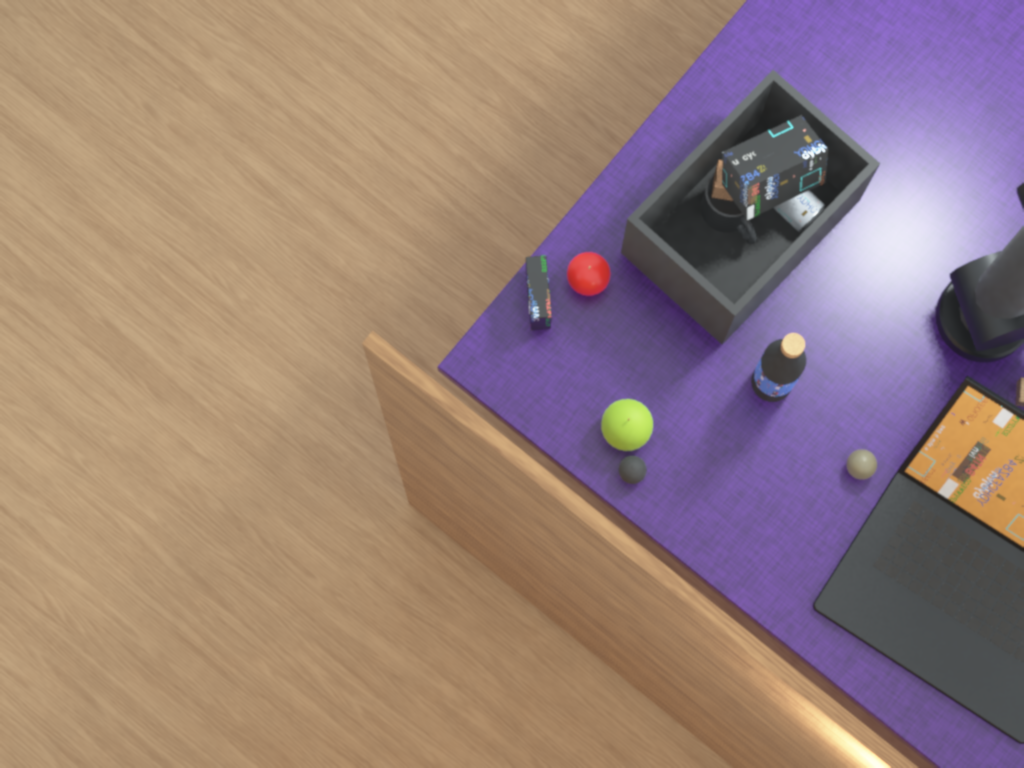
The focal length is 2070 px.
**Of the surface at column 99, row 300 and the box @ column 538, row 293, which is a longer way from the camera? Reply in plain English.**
Between the surface at column 99, row 300 and the box @ column 538, row 293, the one lying at greater depth is the surface at column 99, row 300.

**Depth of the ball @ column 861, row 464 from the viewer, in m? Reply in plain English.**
The ball @ column 861, row 464 sits 2.90 m from the camera.

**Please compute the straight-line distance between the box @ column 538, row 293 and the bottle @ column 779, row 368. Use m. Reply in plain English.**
Taking depth into account, the box @ column 538, row 293 and the bottle @ column 779, row 368 are 0.36 m apart.

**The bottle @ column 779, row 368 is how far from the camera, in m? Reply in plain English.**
The photo places the bottle @ column 779, row 368 at a depth of 2.81 m.

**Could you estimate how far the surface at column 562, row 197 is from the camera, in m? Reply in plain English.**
The distance between the camera and the surface at column 562, row 197 comes out to 3.83 m.

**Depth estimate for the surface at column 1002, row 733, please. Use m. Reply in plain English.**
Judging by eye, the surface at column 1002, row 733 is 2.86 m from the camera.

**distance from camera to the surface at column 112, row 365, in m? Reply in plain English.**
The estimated depth of the surface at column 112, row 365 from the camera is 3.76 m.

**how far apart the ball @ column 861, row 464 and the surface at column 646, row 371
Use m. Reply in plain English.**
A string stretched from the ball @ column 861, row 464 to the surface at column 646, row 371 would measure 0.33 m.

